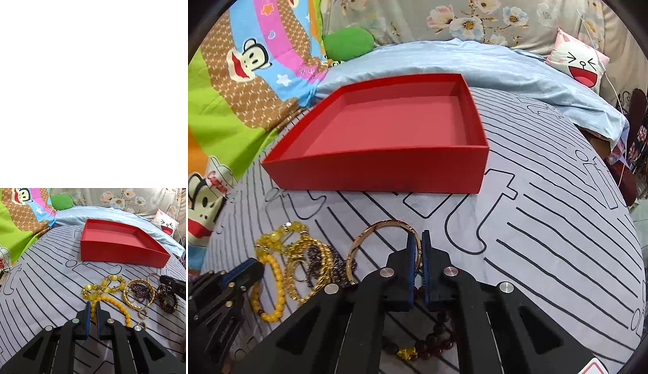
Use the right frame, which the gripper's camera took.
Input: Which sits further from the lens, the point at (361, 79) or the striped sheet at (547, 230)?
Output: Depth comparison of the striped sheet at (547, 230) and the point at (361, 79): the farther is the point at (361, 79).
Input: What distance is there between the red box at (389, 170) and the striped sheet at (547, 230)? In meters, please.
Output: The red box at (389, 170) and the striped sheet at (547, 230) sit about 0.142 m from each other.
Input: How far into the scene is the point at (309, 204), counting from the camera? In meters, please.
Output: The camera is separated from the point at (309, 204) by 0.165 m.
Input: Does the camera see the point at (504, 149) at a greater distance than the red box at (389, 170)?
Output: yes
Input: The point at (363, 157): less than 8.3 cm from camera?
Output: no
